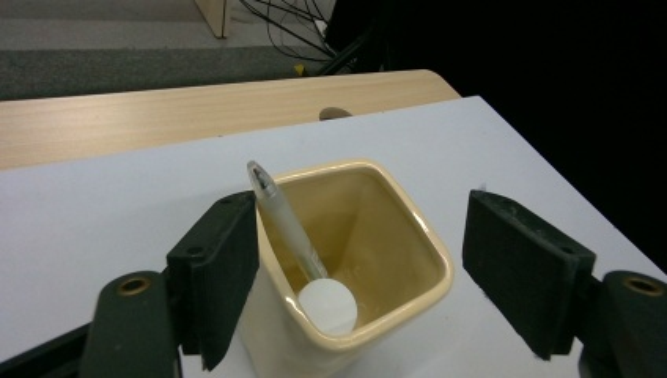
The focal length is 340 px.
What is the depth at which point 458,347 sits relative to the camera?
25.9cm

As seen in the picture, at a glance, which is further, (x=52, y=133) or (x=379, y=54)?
(x=379, y=54)

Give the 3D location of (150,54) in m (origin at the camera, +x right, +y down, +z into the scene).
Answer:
(-0.751, -0.553, 1.391)

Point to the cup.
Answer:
[354,260]

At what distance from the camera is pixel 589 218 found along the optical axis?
0.410m

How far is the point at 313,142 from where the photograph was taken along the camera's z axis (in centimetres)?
34.9

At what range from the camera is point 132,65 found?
52.16 inches

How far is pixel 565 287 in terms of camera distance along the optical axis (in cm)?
6.4

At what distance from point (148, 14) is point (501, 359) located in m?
1.863

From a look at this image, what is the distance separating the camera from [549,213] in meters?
0.395

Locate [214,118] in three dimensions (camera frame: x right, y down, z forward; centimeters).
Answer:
(-12.3, -7.3, 35.5)

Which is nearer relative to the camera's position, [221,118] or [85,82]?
[221,118]

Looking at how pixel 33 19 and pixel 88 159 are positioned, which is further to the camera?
pixel 33 19

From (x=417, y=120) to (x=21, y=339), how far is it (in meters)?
0.407

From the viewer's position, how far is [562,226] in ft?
1.272

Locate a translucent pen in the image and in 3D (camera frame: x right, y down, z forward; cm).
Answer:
[285,227], at (-2.2, 1.7, 15.7)

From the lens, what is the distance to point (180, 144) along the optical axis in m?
0.297

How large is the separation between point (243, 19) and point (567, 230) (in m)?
1.824

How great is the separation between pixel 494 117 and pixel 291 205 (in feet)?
1.385
